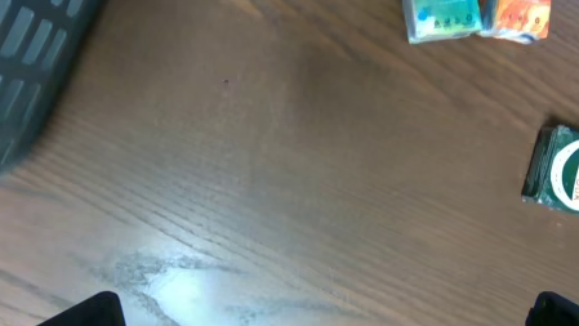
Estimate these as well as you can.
Checking: how far is pixel x=355, y=90 from my camera right now? In inches, please. Answer: Pixel x=355, y=90 appears at a camera distance of 12.8in.
i need the depth for pixel x=16, y=50
In inches, please. Answer: Relative to the camera, pixel x=16, y=50 sits at a depth of 8.9in.
what is distance of pixel x=503, y=13 to the camera
In inches, please. Answer: The depth of pixel x=503, y=13 is 11.5in.
In this photo, does pixel x=338, y=205 lie less than 8.1in from the point the shot was taken from? Answer: No
Checking: how far is pixel x=8, y=258 from my camera right now? In inches, please. Answer: Along the camera's viewing axis, pixel x=8, y=258 is 12.5in out.
